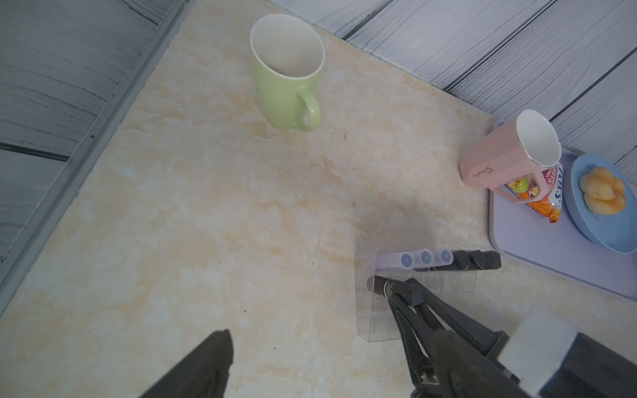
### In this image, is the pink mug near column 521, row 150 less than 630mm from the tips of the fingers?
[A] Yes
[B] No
[A] Yes

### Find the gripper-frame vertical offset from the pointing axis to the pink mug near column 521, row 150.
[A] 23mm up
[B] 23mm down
[A] 23mm up

